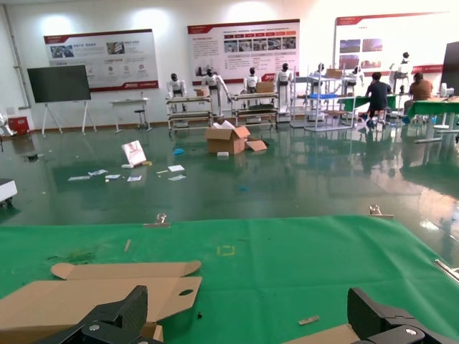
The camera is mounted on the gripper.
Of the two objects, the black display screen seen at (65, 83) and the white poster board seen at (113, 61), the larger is the white poster board.
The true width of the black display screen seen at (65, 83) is 0.816 metres.
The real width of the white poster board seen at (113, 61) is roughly 1.405 metres.
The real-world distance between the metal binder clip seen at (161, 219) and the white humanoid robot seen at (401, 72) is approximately 7.405 metres.
